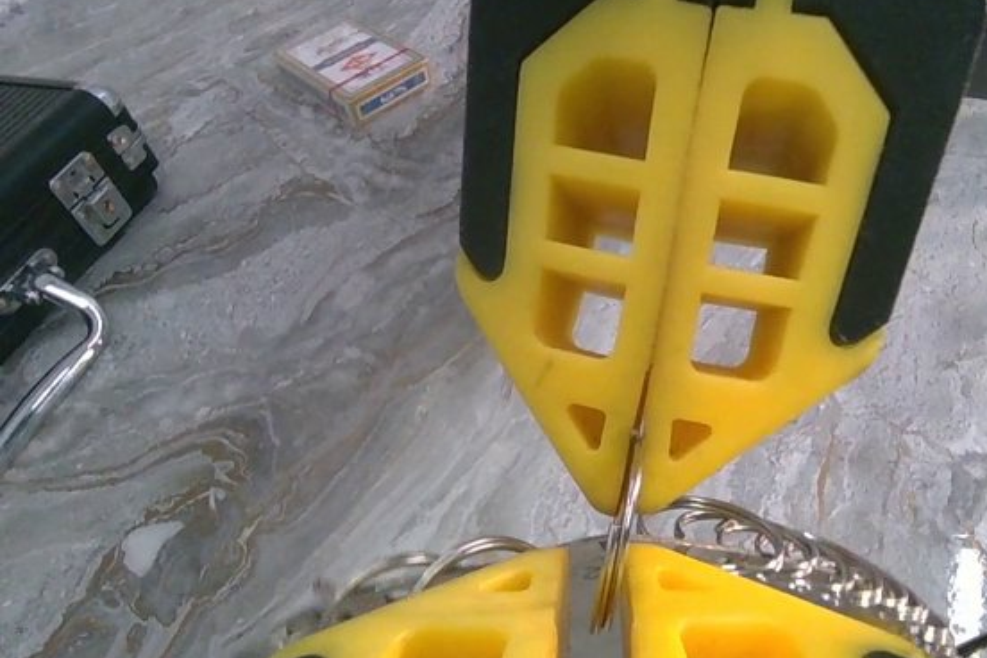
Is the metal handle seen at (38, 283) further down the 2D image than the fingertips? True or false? False.
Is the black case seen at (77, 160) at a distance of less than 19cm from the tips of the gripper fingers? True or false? false
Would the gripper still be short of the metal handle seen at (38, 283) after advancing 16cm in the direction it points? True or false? true
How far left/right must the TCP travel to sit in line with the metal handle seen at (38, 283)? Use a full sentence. The lateral move that lines the hand up with the metal handle seen at (38, 283) is 24.3cm left.
